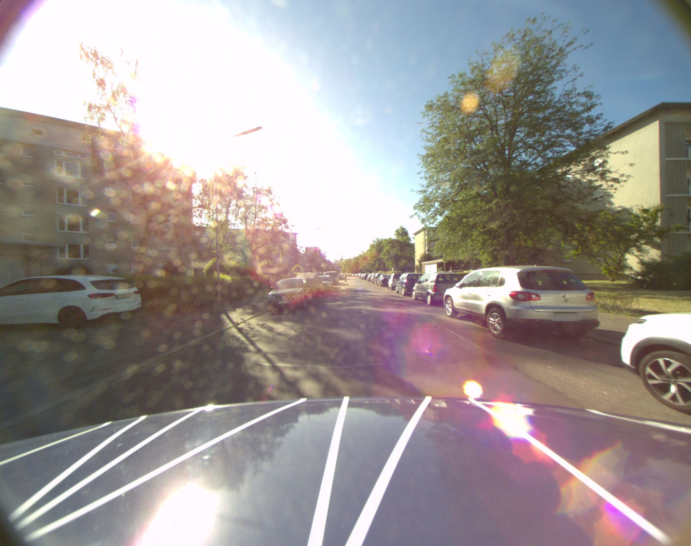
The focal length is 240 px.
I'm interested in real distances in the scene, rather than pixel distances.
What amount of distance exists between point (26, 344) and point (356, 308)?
31.9 ft

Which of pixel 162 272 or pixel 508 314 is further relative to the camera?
pixel 162 272

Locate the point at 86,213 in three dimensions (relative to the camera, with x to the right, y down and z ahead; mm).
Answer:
(-25788, -6194, 24033)

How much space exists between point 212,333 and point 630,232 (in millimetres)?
23338

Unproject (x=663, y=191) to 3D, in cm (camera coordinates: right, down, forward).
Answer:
(2341, -624, 1794)

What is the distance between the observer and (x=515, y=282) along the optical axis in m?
5.22

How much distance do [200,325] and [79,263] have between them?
26.5 meters

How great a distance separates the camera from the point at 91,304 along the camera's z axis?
6956 mm

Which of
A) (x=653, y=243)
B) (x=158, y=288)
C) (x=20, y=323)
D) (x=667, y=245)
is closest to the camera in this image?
(x=20, y=323)

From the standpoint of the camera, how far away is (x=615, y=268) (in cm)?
1884

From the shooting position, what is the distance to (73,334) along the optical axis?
6877mm

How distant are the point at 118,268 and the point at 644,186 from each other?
47.6 m

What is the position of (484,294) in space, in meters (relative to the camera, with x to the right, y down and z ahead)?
(3.36, 0.45, 5.90)

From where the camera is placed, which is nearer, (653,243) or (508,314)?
(508,314)

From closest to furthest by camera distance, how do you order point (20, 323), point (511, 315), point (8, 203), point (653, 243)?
point (511, 315) → point (20, 323) → point (653, 243) → point (8, 203)

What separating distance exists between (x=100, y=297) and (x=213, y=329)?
3216 mm

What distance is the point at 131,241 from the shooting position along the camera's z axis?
25655 mm

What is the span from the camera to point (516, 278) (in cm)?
519

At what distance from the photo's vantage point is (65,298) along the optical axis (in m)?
6.93

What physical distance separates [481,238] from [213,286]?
2172 cm

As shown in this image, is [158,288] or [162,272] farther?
[162,272]

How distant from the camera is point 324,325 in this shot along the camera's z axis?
7.89m

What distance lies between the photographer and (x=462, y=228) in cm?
2078
